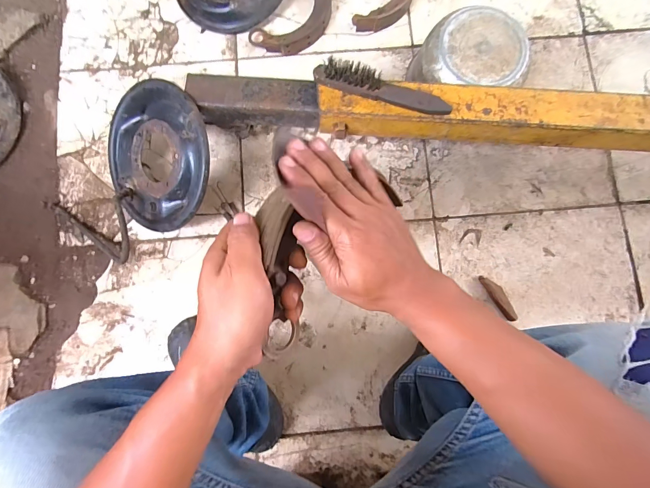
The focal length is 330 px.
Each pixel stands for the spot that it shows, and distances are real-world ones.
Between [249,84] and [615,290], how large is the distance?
82.3 centimetres

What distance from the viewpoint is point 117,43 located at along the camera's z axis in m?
0.762

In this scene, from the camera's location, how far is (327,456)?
645mm

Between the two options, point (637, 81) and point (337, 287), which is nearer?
point (337, 287)

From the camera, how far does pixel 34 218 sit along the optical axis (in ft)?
2.329

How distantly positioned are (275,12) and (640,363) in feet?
2.839

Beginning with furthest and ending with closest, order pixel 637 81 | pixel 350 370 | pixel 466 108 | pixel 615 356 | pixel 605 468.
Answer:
pixel 637 81 → pixel 350 370 → pixel 466 108 → pixel 615 356 → pixel 605 468

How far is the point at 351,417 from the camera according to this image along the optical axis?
0.656m

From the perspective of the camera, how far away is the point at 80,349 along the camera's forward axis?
67.4 cm

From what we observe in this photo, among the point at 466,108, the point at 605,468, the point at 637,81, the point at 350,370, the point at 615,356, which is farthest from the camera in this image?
the point at 637,81

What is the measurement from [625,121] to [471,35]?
0.301m

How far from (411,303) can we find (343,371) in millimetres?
453

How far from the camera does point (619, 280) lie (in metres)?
0.692

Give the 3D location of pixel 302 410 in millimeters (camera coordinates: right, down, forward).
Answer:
(-43, 326, 657)

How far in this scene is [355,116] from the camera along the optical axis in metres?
0.571

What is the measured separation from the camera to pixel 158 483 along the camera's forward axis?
8.21 inches

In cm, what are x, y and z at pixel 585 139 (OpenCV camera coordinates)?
(45.6, -18.3, 58.7)

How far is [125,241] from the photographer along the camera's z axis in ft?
1.966

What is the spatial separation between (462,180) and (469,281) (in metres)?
0.217

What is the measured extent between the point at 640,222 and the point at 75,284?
1.189m

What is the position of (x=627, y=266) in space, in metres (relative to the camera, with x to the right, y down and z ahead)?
(0.629, 0.047, 0.695)

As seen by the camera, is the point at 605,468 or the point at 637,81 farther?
the point at 637,81

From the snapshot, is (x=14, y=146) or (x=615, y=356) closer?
(x=615, y=356)
